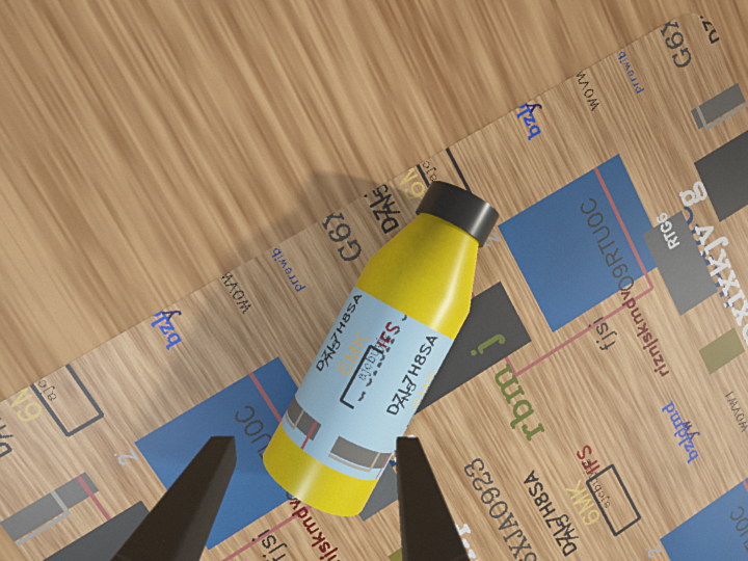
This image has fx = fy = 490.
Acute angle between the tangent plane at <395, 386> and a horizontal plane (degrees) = 11
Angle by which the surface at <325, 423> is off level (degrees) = 30
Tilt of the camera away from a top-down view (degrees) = 10
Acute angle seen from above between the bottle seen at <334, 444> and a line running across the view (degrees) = 61
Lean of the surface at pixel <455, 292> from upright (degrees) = 59
